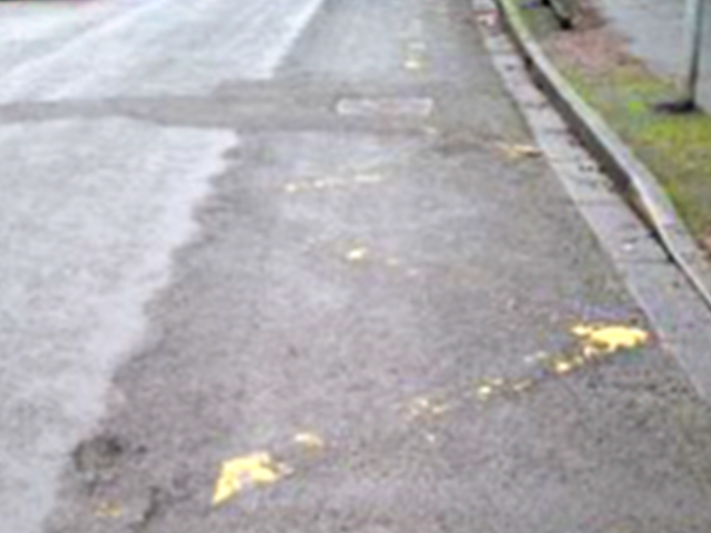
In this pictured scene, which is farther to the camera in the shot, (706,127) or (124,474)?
(706,127)

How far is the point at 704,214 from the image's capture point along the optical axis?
22.3ft

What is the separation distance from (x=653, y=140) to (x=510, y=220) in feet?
5.80

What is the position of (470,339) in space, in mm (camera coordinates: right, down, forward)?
(459, 294, 5286)

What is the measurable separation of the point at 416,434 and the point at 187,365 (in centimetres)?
106

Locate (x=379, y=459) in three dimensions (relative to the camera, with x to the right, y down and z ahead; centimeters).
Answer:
(8, 62, 421)

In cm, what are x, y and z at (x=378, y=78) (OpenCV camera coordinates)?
(20, -162, 1174)

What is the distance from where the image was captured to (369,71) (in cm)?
1211

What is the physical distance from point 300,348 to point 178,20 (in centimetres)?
1100

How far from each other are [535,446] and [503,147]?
191 inches

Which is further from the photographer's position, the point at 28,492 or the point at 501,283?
the point at 501,283

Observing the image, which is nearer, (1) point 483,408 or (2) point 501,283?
(1) point 483,408

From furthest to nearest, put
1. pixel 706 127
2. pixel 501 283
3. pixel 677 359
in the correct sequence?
1. pixel 706 127
2. pixel 501 283
3. pixel 677 359

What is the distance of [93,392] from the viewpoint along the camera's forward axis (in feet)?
15.6

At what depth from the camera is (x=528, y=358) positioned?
16.7 feet

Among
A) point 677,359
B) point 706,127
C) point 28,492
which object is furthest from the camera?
point 706,127

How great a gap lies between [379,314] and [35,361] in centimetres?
144

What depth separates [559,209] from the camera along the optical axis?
7.34 m

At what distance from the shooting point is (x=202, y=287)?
19.5 feet

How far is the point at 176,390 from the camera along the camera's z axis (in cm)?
478

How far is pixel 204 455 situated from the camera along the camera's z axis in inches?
167

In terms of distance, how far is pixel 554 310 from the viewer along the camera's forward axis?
5653 mm

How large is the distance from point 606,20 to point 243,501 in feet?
37.0
